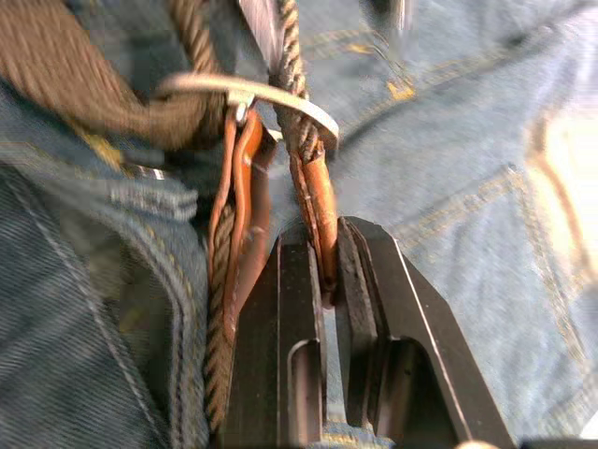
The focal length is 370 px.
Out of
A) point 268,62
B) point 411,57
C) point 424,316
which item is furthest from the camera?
point 411,57

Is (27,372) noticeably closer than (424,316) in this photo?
No

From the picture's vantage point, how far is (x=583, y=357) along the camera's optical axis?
0.732 feet

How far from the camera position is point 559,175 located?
24.8cm

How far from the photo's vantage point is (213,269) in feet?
0.299

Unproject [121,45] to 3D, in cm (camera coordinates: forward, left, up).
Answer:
(12.2, 5.9, 5.9)

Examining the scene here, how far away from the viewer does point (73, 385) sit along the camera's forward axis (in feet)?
0.342

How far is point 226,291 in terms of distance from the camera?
9.0 cm

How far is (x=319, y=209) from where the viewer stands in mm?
83

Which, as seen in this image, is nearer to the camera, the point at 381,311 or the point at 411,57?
the point at 381,311

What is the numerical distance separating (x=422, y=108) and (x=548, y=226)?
11.9cm

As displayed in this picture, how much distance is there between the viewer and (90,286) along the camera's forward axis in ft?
0.359

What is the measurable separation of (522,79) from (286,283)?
0.848 ft

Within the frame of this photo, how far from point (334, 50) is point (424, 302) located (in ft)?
0.470

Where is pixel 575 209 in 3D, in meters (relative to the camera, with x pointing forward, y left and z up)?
(0.250, -0.195, 0.007)

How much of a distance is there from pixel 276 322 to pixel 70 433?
0.084 metres

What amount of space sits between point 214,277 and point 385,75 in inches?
5.77

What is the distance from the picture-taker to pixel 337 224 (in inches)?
3.41

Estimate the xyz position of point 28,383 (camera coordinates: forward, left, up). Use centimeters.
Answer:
(10.1, 7.5, -4.6)

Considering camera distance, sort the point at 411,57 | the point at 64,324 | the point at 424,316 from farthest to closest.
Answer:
1. the point at 411,57
2. the point at 64,324
3. the point at 424,316

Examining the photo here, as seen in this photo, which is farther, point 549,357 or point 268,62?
point 549,357

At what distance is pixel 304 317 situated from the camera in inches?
2.46

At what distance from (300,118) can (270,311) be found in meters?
0.045
